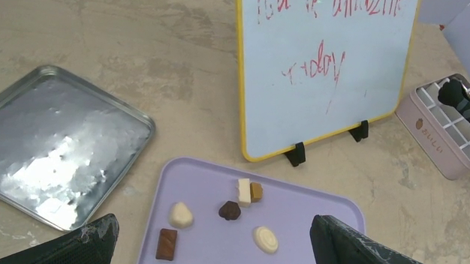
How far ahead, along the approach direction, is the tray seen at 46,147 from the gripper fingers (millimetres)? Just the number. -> 206
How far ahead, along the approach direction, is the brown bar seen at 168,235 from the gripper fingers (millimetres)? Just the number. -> 116
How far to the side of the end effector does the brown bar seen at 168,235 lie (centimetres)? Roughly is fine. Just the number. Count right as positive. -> -7
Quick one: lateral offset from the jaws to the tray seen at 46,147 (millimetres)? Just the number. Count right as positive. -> -230
